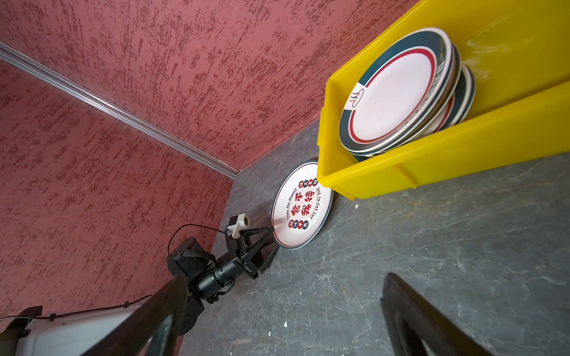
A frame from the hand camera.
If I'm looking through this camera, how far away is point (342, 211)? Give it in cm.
Point (342, 211) sits about 37.0 cm away.
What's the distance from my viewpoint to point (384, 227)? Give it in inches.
Close to 11.7 in.
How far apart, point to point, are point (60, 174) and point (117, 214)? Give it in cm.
19.7 cm or so.
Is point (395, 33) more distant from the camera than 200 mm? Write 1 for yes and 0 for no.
1
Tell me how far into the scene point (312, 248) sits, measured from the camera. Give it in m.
I'd estimate 0.391 m.
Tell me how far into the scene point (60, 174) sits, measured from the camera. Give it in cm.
63.7 cm or so.
